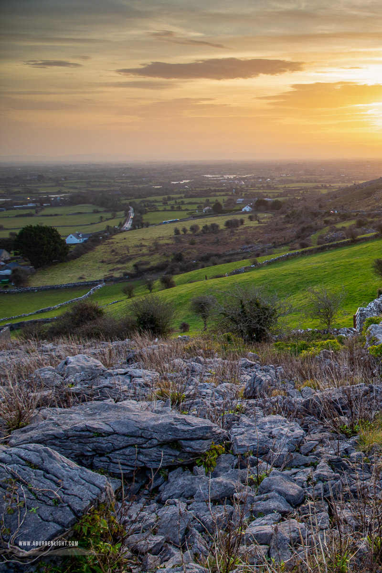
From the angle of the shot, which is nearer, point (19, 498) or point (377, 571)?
point (377, 571)

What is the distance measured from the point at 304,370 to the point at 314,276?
24984 millimetres

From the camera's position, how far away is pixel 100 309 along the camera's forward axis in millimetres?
23328

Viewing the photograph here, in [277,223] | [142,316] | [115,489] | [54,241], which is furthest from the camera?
[277,223]

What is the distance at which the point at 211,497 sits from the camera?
3.72 m

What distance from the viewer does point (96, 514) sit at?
10.4 feet

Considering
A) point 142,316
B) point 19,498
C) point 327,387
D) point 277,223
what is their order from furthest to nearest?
point 277,223
point 142,316
point 327,387
point 19,498

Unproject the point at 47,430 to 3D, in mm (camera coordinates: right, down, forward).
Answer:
(-1845, 1845, 4188)

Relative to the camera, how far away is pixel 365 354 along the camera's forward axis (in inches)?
340

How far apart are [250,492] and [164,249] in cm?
6280

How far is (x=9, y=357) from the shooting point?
417 inches

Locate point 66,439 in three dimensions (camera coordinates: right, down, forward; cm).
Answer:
(-157, 193, 412)

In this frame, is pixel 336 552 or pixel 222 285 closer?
pixel 336 552

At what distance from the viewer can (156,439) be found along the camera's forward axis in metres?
4.23

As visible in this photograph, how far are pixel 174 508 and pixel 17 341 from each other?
1327 centimetres

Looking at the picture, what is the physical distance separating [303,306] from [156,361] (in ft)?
61.5

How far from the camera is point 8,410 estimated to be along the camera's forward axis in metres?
4.68

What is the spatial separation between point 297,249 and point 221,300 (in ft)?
74.7

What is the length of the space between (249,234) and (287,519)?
237 ft

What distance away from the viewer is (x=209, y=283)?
36.2m

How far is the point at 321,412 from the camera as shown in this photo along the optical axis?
529cm

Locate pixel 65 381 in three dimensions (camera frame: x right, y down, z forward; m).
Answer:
(-2.51, 1.90, 6.53)

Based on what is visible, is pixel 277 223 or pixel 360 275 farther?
pixel 277 223
